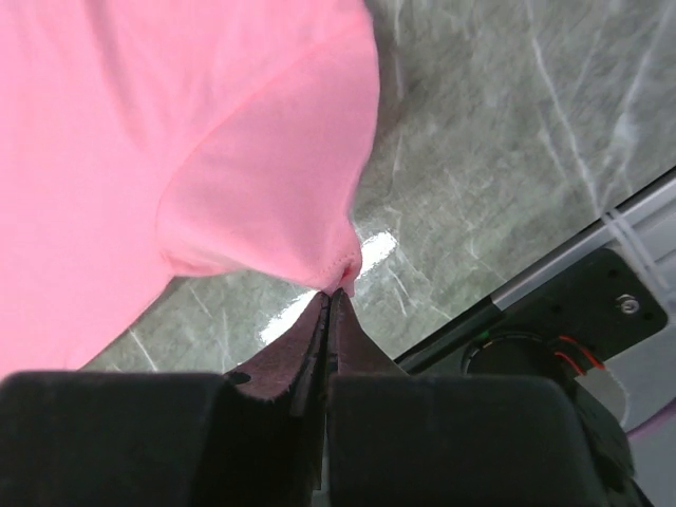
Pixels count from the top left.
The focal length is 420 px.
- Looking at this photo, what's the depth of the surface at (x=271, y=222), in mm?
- 278mm
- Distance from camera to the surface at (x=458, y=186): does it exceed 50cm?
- no
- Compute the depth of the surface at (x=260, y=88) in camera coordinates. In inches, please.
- 10.2in
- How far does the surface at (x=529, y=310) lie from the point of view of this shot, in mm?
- 279mm
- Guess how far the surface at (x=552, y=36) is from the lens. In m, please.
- 0.227m
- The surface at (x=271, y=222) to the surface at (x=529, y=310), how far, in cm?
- 18.3cm
